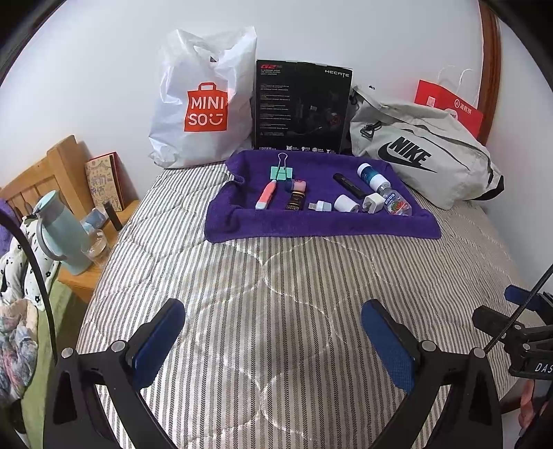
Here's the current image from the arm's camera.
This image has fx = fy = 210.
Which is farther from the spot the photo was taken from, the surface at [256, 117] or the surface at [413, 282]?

That's the surface at [256, 117].

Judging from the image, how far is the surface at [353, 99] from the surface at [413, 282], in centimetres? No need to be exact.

I get 43 cm.

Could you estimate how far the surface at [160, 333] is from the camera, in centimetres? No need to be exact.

8 cm or so.

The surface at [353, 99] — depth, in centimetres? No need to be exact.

About 40 cm from the camera.

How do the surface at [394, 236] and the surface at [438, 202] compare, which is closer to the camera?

The surface at [394, 236] is nearer the lens.

